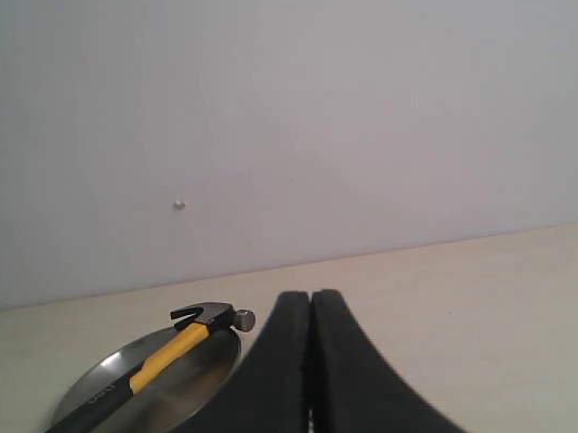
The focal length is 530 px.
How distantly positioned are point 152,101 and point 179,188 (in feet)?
0.43

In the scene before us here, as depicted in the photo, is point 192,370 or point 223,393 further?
point 192,370

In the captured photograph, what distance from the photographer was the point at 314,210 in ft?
2.40

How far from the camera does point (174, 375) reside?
611mm

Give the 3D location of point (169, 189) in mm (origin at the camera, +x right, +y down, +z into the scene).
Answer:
(-172, -39, 775)

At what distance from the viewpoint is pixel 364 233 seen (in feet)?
2.40

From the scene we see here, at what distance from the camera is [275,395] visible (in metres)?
0.08

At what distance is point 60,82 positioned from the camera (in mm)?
732

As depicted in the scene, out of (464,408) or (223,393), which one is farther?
(464,408)

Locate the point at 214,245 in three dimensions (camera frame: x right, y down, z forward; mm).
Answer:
(-110, 42, 802)

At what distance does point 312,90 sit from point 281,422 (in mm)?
610

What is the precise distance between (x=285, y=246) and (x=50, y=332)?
38.2cm

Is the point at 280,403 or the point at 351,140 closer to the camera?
the point at 280,403

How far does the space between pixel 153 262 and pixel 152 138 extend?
0.21 meters

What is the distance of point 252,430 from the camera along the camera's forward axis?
69mm

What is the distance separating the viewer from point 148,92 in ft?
2.32

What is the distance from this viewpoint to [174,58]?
2.218 ft

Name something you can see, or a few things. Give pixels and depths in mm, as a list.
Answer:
- hammer [167,356]: 534 mm
